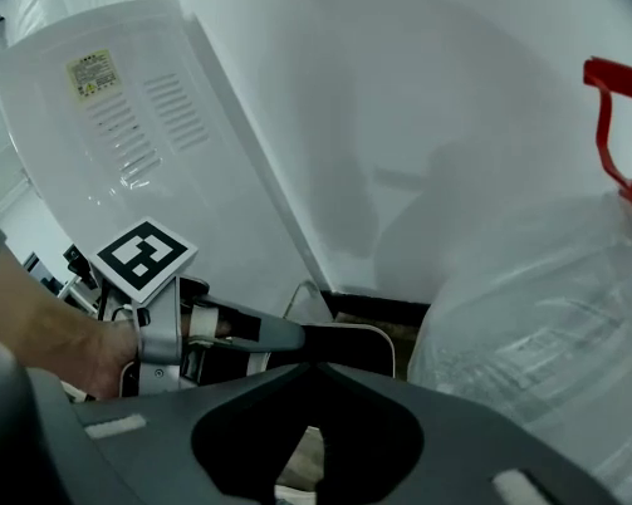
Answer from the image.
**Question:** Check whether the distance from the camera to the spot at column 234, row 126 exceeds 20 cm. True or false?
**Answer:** true

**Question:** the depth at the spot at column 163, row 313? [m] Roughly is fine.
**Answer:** That's 0.10 m.

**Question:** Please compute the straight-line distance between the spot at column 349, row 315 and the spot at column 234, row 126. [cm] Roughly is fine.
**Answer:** 52 cm

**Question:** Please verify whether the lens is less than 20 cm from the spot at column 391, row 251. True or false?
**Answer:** false

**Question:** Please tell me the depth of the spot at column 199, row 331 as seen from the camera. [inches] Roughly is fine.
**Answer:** Estimated at 5 in.

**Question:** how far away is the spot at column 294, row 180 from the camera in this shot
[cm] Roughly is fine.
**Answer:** Its depth is about 33 cm.

